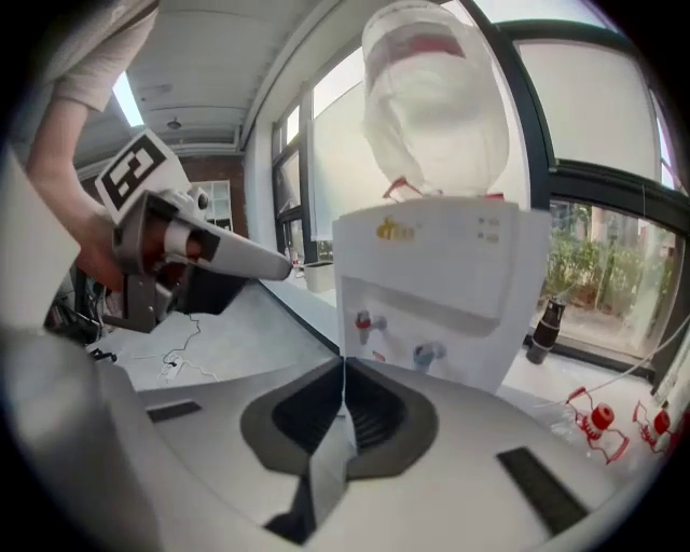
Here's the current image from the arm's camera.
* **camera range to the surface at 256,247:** 0.12m.
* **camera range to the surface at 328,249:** 1.55m.
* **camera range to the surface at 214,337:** 1.22m.
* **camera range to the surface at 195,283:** 0.12m.
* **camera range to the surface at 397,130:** 0.19m.
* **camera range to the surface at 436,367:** 0.18m.
